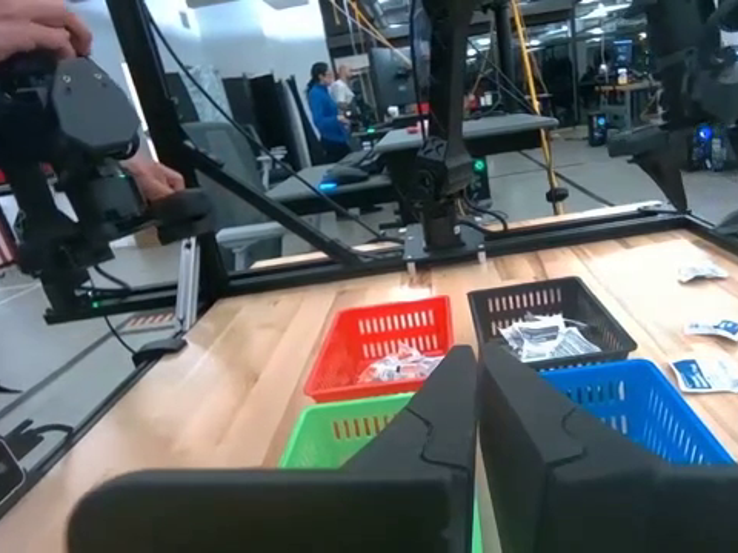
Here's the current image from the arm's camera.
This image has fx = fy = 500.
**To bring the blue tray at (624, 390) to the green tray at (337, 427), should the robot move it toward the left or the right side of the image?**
left

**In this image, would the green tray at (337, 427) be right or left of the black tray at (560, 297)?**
left

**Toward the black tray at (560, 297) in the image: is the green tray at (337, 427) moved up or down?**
up

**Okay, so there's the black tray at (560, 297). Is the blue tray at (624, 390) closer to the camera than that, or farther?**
closer

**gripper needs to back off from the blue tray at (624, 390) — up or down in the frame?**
up

